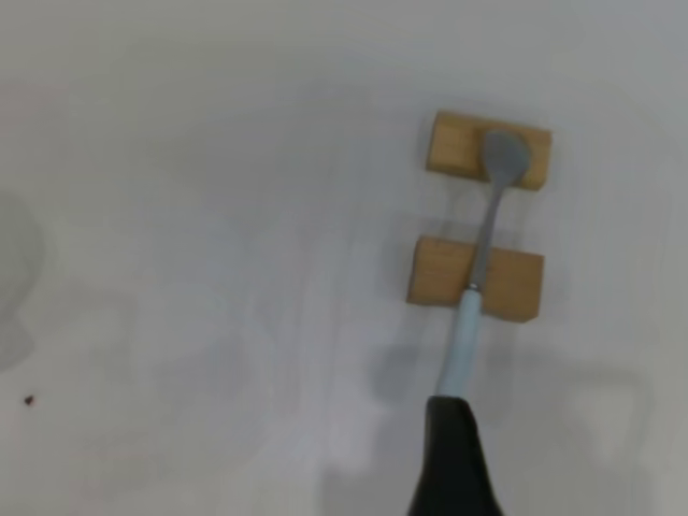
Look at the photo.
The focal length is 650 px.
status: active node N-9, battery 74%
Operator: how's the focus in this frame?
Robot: Soft, a bit blurry
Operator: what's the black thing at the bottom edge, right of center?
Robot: It looks like a dark gripper finger.
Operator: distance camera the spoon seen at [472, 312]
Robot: 0.304 metres.
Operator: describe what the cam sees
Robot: A spoon with a pale blue handle rests across two wooden blocks on a whitish surface, with a black gripper finger at the bottom.
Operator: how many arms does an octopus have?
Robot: Eight
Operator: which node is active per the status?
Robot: N-9
